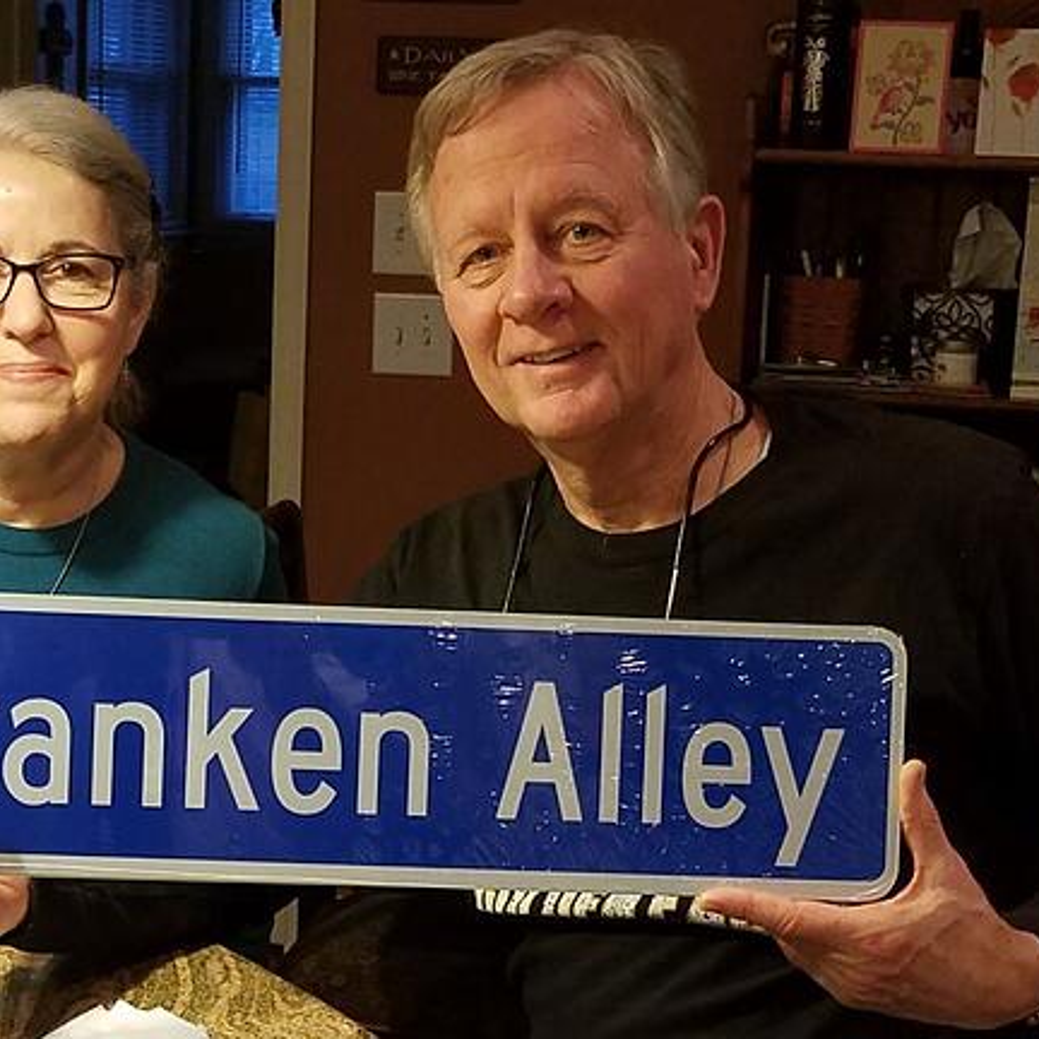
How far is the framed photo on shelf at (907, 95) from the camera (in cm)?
295.1
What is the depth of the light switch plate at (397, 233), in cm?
344.3
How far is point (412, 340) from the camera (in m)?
3.471
